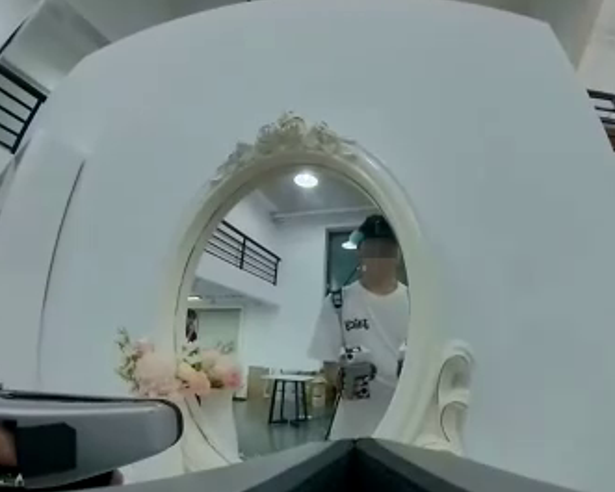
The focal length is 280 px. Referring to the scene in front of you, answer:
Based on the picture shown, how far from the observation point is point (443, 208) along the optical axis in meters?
0.418

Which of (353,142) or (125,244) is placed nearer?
(353,142)

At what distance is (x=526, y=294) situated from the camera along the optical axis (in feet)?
1.071

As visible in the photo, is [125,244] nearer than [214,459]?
No

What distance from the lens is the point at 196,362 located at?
18.68 inches

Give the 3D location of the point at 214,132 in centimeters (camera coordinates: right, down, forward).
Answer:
(-23.5, -28.6, 71.1)

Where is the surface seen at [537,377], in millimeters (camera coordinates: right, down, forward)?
(318, 173, 277)

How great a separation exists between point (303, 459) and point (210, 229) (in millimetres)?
565

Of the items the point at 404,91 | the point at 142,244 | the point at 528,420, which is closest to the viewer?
the point at 528,420

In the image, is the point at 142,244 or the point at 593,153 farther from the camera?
the point at 142,244

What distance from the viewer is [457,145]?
453 millimetres

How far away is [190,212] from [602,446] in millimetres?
845

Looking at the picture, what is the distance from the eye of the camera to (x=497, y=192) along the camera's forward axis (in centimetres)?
39.9

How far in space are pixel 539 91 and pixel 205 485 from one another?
0.751 meters

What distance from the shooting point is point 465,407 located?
276mm

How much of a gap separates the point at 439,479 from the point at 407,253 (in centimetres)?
36.2

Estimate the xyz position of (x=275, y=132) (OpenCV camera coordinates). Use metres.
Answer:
(-0.063, -0.217, 0.547)

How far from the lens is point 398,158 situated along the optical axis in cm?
47.8

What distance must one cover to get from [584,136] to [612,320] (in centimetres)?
36.2

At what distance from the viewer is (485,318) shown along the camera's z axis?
0.335 meters

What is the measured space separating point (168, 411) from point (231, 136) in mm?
661

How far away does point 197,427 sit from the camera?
0.443 m

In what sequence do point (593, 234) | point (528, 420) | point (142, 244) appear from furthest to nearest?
point (142, 244) > point (593, 234) > point (528, 420)
